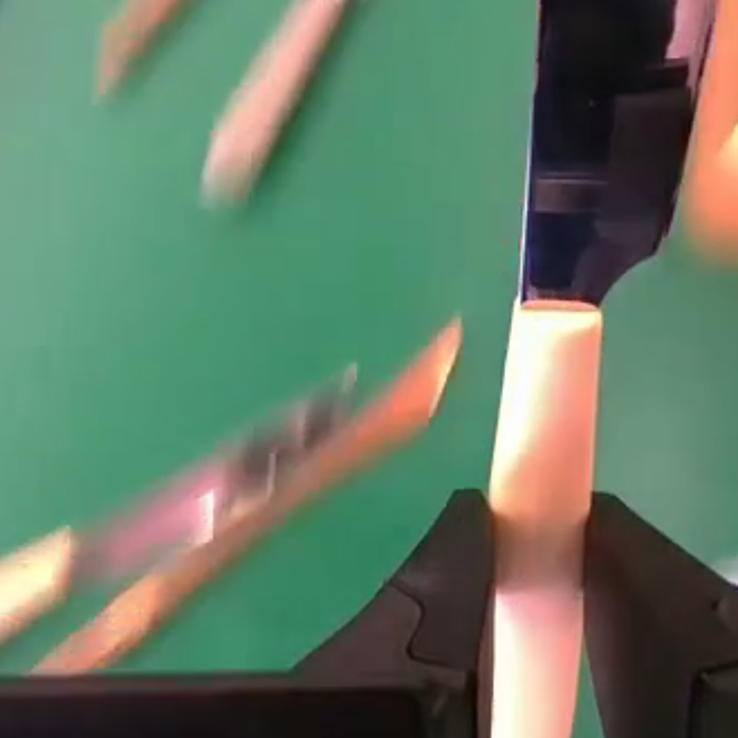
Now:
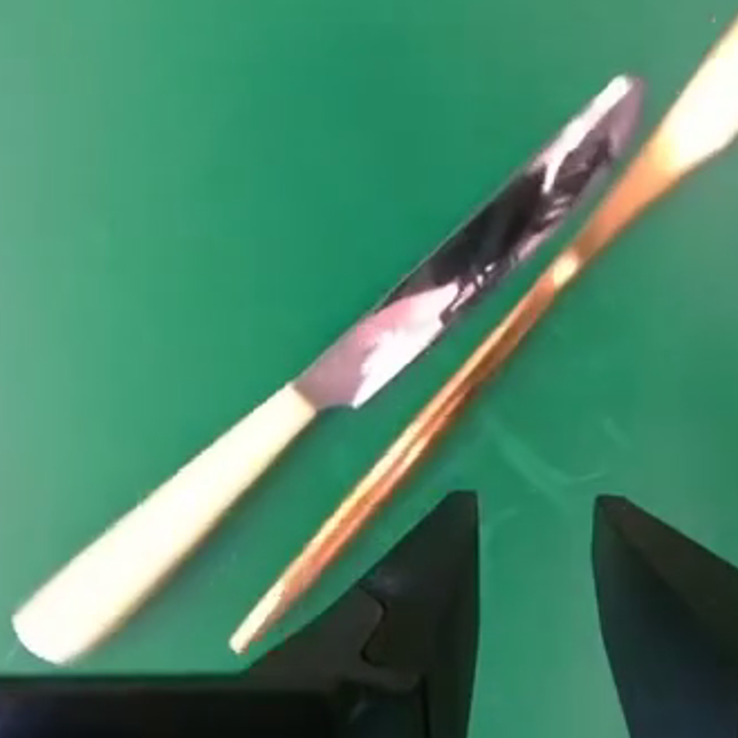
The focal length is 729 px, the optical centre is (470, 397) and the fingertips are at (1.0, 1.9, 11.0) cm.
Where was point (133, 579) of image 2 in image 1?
out of view
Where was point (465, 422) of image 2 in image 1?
[185, 610]
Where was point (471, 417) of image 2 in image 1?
[191, 607]
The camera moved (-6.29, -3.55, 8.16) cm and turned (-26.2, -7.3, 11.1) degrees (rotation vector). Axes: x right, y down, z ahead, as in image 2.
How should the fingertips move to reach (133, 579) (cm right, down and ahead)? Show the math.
In image 1: out of view, so can't triangulate
Estimated depth ≈ 20.1 cm
Right of the camera = (x - centre x) × depth / focal length = (133 - 470) × 20.1 / 729 = -9.3 cm
Down from the camera = (y - centre y) × depth / focal length = (579 - 397) × 20.1 / 729 = 5.0 cm
From the fingertips = (right, down, depth) - fingertips = (-9.3, 5.0, 20.1) - (1.0, 1.9, 11.0) = (-10.3, 3.1, 9.1) cm
Would the fingertips close on that exact spot? no
